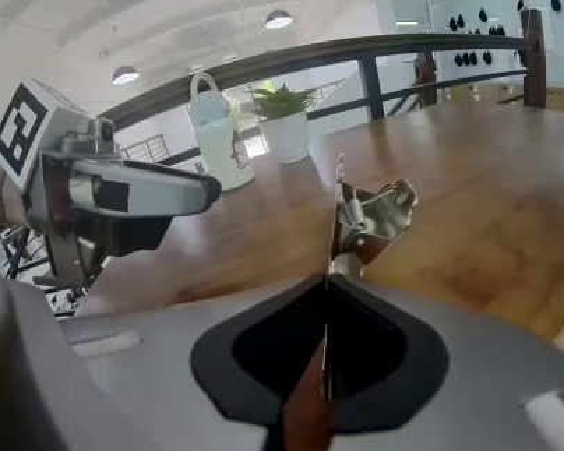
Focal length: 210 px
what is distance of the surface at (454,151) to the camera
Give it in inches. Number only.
9.4

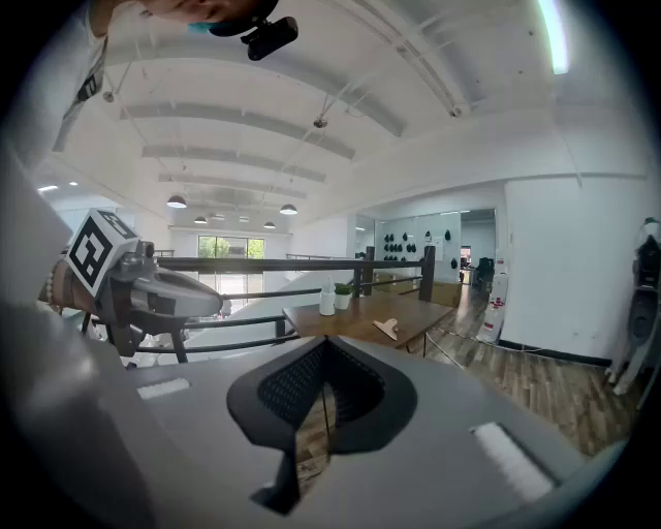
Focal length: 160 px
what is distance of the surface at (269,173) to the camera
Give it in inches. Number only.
167.4

